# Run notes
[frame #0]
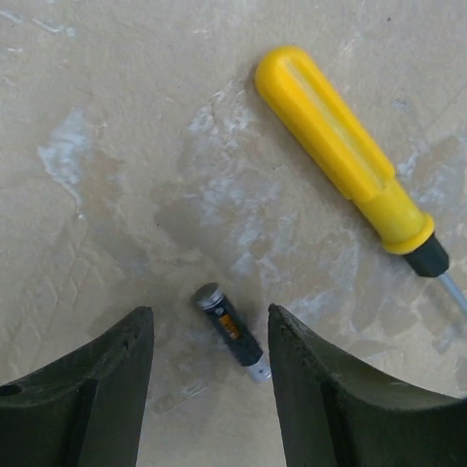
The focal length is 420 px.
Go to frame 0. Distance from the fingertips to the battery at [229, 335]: 1.1 cm.
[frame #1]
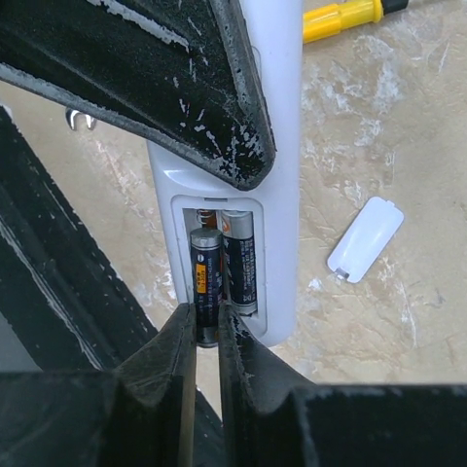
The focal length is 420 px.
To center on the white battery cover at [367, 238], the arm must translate right.
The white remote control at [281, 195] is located 5.3 cm from the end effector's fingertips.
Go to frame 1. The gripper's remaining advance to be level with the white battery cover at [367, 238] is 12.0 cm.
